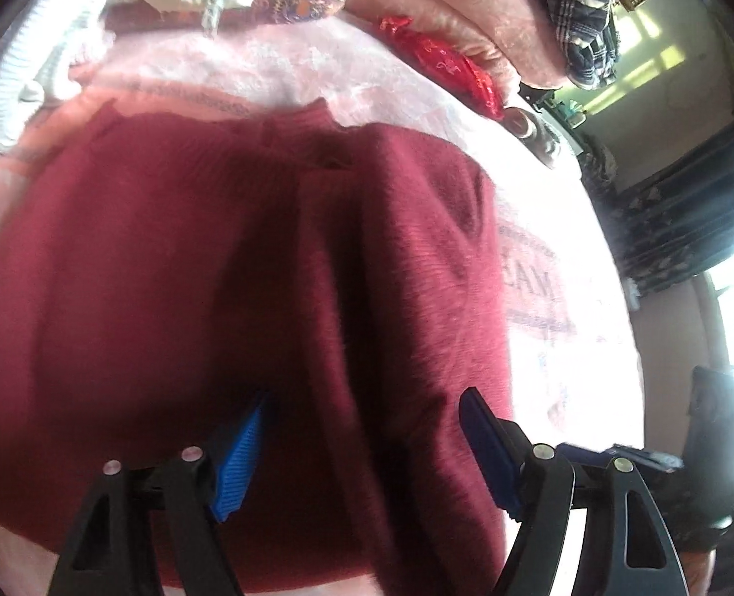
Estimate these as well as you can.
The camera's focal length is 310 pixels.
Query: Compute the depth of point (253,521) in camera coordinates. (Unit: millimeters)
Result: Point (253,521) sits about 91 millimeters away.
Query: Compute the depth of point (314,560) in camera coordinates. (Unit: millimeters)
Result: Point (314,560) sits about 89 millimeters away.
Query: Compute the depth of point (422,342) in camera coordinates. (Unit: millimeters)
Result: Point (422,342) sits about 115 millimeters away.
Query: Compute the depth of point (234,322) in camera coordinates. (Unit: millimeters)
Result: Point (234,322) sits about 126 millimeters away.
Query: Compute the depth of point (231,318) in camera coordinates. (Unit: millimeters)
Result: Point (231,318) sits about 126 millimeters away.
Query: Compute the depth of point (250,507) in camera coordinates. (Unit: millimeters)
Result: Point (250,507) sits about 93 millimeters away.
